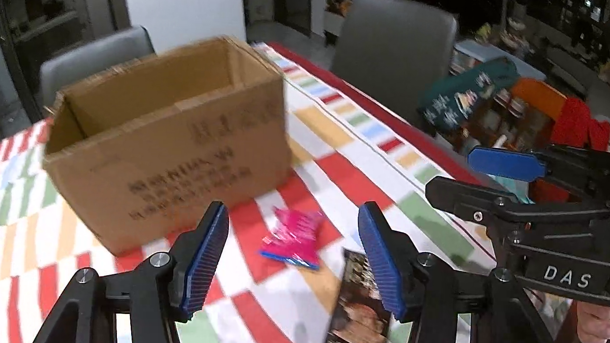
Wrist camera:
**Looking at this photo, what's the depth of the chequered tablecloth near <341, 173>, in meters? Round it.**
Roughly 0.35m

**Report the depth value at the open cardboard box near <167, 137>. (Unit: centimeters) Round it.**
Roughly 21cm

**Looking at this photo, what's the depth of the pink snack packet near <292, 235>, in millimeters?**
Roughly 247mm

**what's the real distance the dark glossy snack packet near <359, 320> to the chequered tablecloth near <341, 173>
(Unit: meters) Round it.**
Roughly 0.19m

